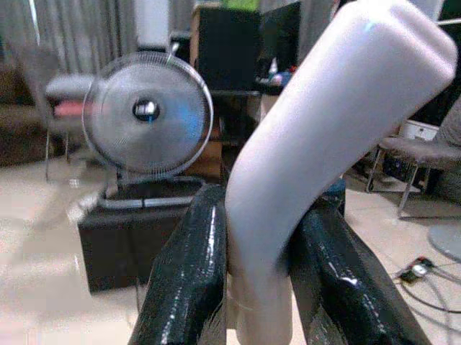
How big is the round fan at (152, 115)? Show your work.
Actual span ≈ 42.7 cm
Edge pixels: (91, 85), (206, 142)
Span in the image = √((206 - 91)² + (142 - 85)²) = 128 px
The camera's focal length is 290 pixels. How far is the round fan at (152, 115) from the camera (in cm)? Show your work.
Depth = focal length · actual span / span in the image = 290 · 42.7 / 128 = 96.7 cm
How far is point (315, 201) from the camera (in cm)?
7.1
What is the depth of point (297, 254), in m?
0.07
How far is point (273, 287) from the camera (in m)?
0.08
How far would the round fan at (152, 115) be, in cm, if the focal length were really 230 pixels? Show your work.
Depth = focal length · actual span / span in the image = 230 · 42.7 / 128 = 76.7 cm
